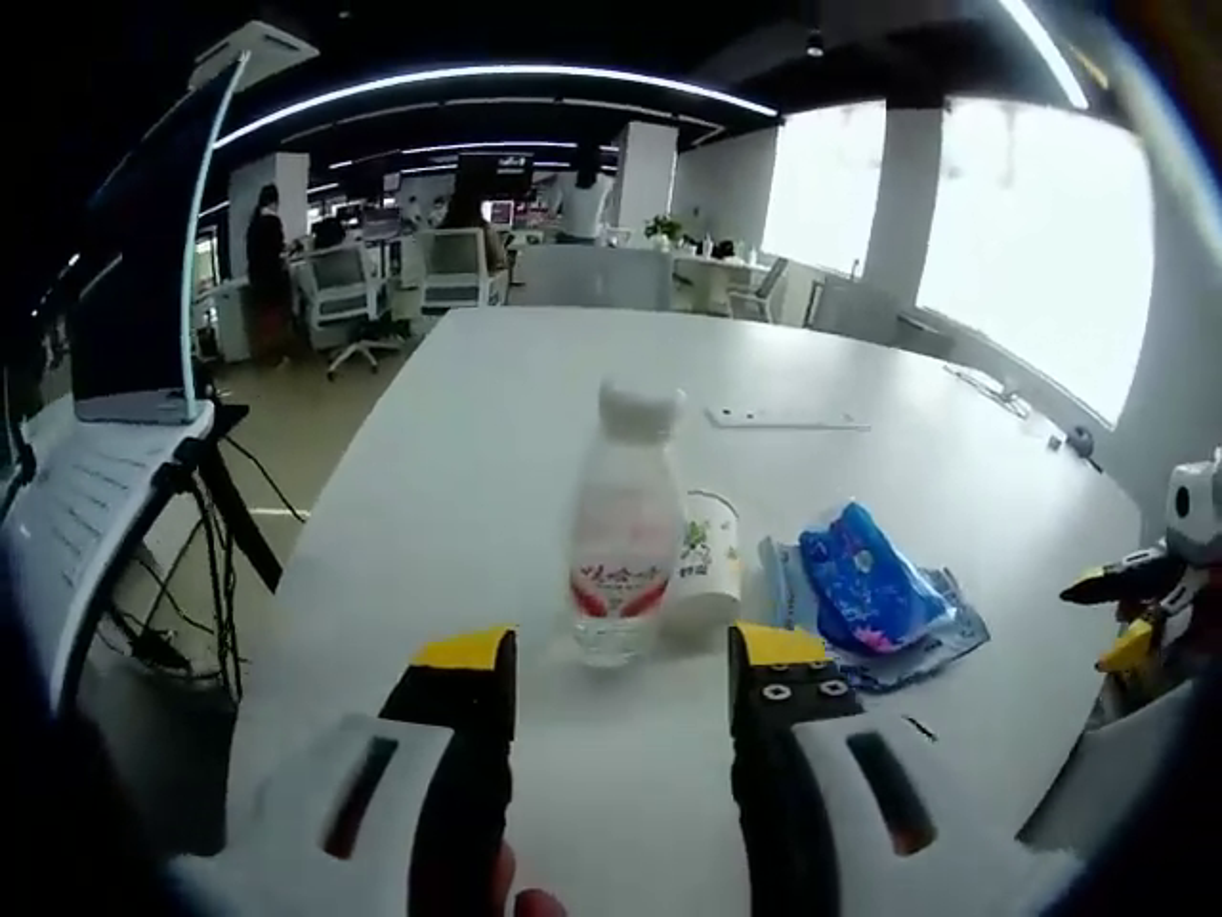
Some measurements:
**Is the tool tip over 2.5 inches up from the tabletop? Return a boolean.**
True

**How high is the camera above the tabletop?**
~9.1 inches

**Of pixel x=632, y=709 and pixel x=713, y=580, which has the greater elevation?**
Pixel x=713, y=580

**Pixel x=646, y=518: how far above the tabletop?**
~5.0 inches

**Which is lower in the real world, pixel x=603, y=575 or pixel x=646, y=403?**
Pixel x=603, y=575

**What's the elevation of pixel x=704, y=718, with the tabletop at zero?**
~0.0 inches

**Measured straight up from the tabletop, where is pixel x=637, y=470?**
~5.7 inches

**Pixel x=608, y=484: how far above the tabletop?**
~5.4 inches

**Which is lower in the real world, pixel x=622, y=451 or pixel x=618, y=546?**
Pixel x=618, y=546

